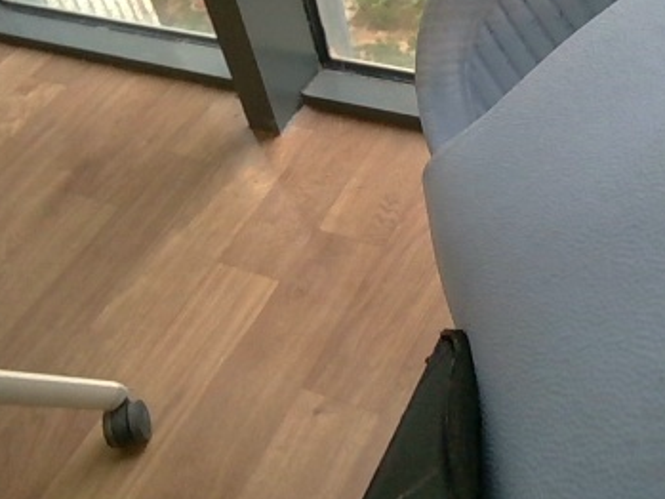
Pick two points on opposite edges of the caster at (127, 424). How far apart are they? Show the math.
Real size ≈ 5.3 cm
Edges: (127, 400), (127, 448)
Apparent size = 448 − 400 = 48 px
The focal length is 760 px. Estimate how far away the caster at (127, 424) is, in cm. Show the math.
Depth = focal length × real size / apparent size = 760 × 5.3 / 48 = 83.9 cm
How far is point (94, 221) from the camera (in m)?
1.151
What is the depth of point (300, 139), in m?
1.210
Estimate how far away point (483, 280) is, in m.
0.086
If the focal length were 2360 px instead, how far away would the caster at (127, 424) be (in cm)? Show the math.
Depth = focal length × real size / apparent size = 2360 × 5.3 / 48 = 260.6 cm
